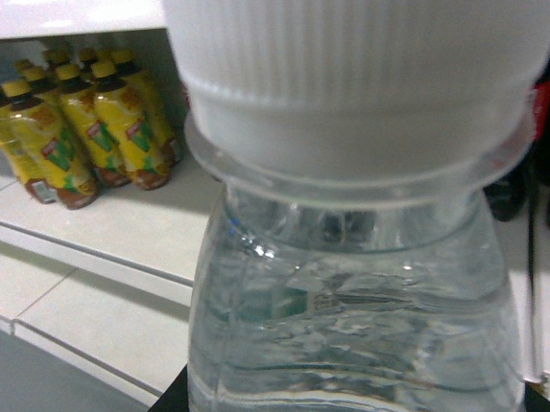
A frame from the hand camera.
pixel x=183, y=158 depth (from camera): 0.726 m
pixel x=50, y=72–pixel x=20, y=230 distance: 0.258 m
sensor-to-pixel x=50, y=72 distance: 0.622 m
